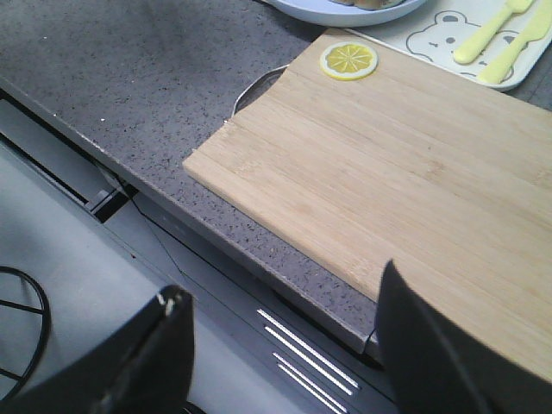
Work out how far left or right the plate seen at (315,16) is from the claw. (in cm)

right by 3.9

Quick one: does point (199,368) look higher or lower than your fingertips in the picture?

lower

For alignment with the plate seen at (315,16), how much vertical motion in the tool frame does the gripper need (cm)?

up by 9.1

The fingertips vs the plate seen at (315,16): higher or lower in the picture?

lower

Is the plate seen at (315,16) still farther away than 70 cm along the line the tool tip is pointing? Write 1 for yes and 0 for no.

0

